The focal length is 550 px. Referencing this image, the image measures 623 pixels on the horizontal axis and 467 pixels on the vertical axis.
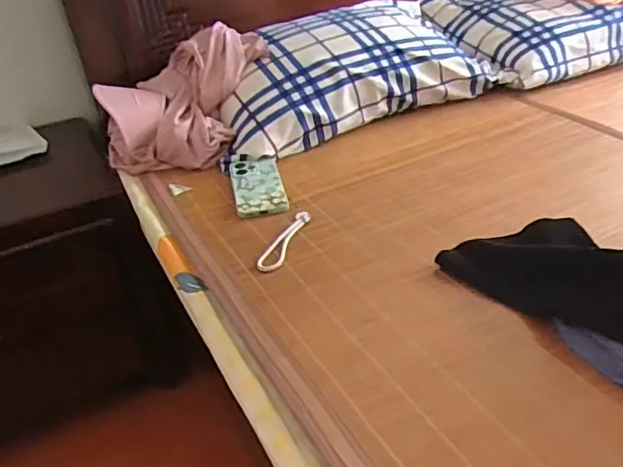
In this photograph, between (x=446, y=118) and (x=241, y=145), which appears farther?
(x=446, y=118)

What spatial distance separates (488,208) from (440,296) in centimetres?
20.1

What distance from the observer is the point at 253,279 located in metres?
0.68

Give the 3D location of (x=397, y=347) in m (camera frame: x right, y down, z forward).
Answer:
(0.089, 0.118, 0.566)

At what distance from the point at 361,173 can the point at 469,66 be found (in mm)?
373

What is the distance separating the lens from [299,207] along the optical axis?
813 mm

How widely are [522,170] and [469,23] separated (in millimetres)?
540

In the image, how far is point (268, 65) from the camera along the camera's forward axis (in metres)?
1.00

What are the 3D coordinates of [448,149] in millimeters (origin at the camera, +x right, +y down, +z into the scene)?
(231, -143, 926)

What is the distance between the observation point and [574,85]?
1.14m

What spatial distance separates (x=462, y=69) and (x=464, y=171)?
31.0 centimetres

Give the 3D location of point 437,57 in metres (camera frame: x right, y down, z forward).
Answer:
(0.240, -0.336, 1.046)

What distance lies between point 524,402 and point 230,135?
650mm

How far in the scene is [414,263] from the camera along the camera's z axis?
683 millimetres

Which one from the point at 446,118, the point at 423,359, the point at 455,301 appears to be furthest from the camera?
the point at 446,118

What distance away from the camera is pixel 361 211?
0.78 meters

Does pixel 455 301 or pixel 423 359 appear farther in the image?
pixel 455 301

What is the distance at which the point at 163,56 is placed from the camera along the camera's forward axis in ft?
3.59

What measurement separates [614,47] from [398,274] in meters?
0.87

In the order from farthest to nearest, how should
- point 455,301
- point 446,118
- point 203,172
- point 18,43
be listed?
1. point 18,43
2. point 446,118
3. point 203,172
4. point 455,301

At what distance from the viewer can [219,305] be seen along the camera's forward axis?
654mm

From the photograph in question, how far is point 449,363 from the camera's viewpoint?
0.55 meters
